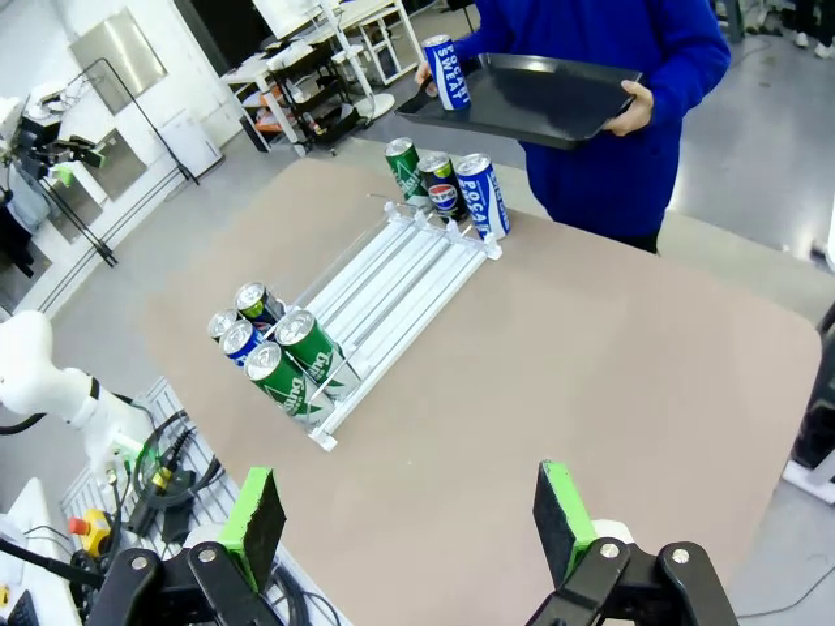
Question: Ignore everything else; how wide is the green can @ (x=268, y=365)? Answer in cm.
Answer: 5

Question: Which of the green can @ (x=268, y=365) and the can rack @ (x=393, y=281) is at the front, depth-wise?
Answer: green can

